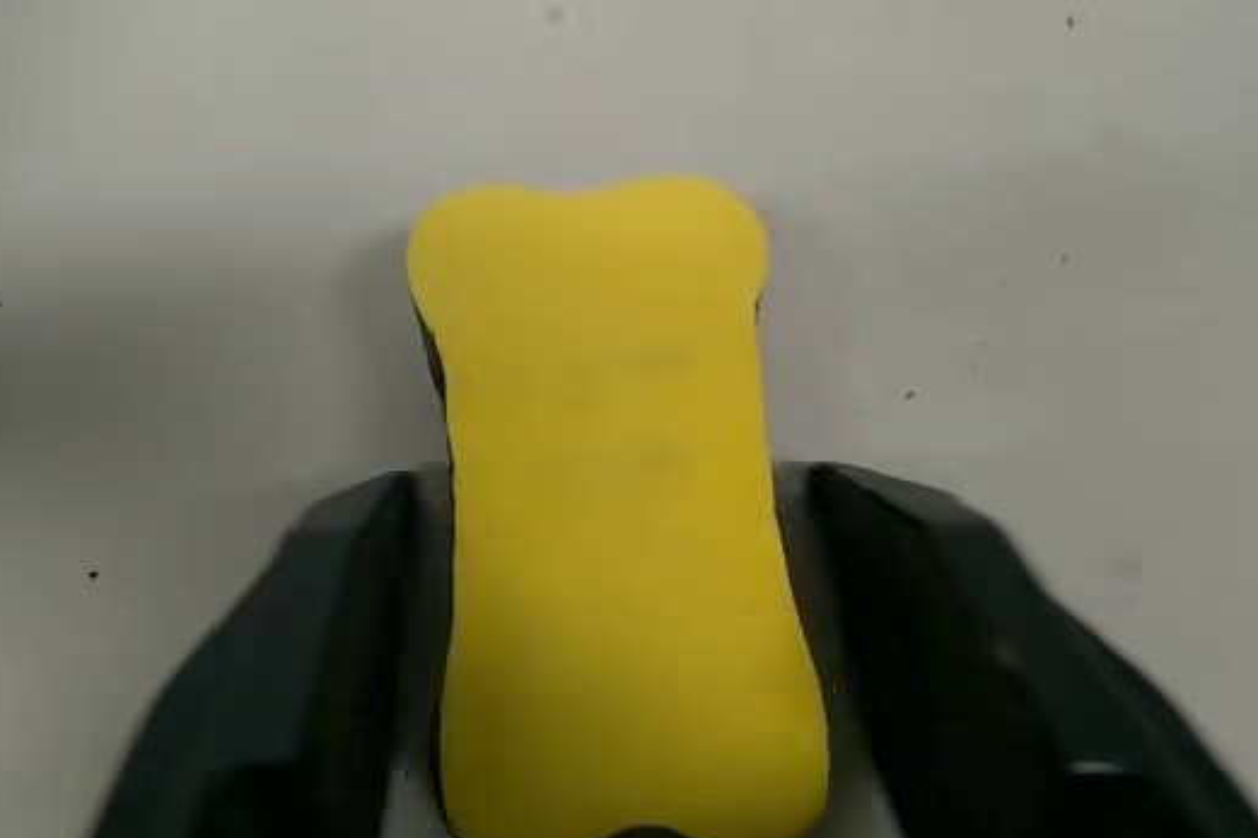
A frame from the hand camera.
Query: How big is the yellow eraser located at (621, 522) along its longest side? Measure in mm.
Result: It's about 65mm long.
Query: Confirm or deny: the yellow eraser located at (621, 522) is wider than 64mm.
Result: No
